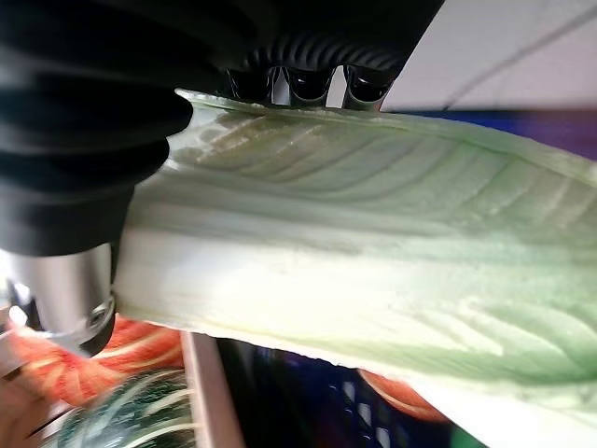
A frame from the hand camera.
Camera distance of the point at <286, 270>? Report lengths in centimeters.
10.5 cm from the camera.
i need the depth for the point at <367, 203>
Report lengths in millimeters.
I'd estimate 113 mm.
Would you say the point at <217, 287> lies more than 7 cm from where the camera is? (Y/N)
Y.
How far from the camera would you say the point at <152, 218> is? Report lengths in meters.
That's 0.089 m.
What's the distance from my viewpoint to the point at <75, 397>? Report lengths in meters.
It's about 0.366 m away.
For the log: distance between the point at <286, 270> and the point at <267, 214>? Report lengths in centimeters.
2.6 cm or so.
